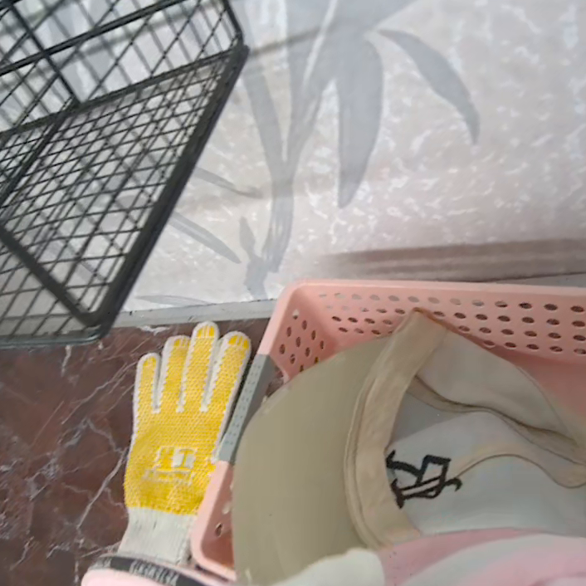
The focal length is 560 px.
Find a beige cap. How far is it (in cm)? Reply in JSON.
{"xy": [413, 440], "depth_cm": 35.5}
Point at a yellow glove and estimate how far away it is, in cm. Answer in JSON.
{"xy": [187, 381], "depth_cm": 53.8}
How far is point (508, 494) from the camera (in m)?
0.301
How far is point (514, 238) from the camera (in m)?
0.442
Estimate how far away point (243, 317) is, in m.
0.587
